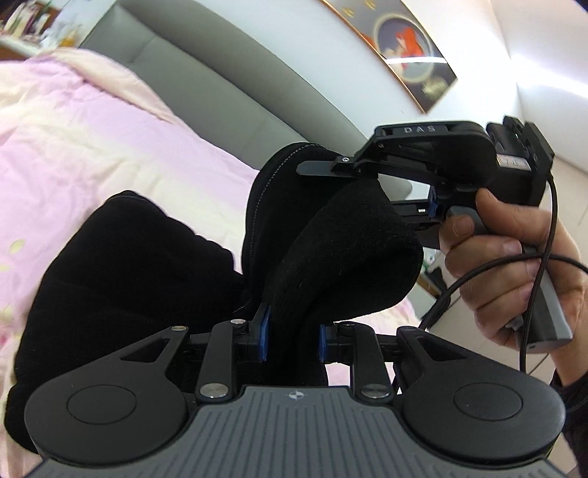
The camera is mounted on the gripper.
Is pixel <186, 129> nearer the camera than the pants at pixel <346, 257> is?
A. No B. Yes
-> A. No
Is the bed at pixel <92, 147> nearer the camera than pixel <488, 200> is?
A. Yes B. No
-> B. No
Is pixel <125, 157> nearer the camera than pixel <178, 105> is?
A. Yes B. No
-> A. Yes
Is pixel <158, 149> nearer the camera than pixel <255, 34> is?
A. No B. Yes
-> B. Yes
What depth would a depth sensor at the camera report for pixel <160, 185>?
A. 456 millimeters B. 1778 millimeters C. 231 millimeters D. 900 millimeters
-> A. 456 millimeters
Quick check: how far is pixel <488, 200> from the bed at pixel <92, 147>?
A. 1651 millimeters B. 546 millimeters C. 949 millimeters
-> B. 546 millimeters
